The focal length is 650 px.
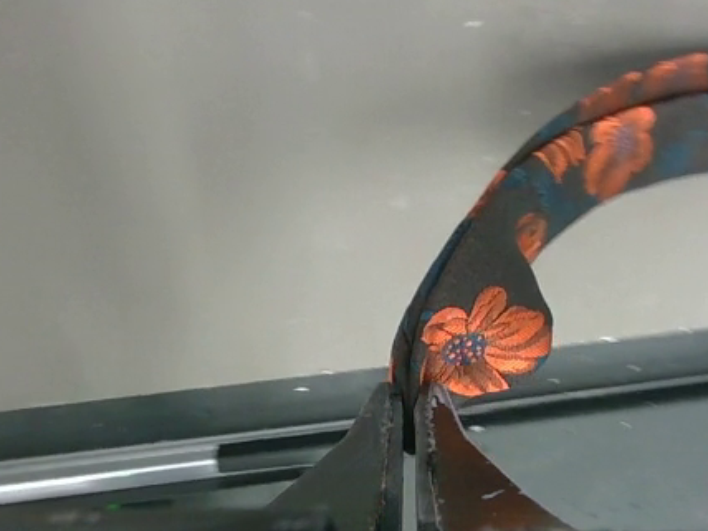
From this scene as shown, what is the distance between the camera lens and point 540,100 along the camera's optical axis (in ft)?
0.843

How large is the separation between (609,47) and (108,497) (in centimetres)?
29.7

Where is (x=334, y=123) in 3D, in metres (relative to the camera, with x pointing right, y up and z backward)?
(-0.007, 0.055, -0.256)

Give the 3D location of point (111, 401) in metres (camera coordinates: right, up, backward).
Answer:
(-0.108, -0.061, -0.295)

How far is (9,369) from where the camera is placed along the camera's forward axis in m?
0.285

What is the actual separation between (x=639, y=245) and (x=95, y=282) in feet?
0.769

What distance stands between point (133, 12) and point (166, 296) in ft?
0.357

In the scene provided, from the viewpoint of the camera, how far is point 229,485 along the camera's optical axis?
1.014 feet

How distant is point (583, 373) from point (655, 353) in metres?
0.038

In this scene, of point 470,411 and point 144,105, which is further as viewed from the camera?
point 470,411

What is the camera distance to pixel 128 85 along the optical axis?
0.247 m

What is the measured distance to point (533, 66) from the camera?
252mm

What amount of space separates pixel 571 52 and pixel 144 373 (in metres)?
0.223

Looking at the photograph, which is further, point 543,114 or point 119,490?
point 119,490

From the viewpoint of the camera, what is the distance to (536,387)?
0.312 metres

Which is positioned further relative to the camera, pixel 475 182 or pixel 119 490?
pixel 119 490

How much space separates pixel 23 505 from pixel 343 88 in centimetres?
24.3

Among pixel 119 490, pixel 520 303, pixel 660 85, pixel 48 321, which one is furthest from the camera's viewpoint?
pixel 119 490

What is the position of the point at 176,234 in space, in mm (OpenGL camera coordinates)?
(-71, 12, -268)

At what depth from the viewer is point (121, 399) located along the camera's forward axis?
295 millimetres

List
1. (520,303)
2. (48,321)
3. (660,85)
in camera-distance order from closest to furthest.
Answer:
1. (520,303)
2. (660,85)
3. (48,321)

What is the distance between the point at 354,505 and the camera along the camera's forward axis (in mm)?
78

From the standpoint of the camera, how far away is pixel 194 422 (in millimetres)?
305
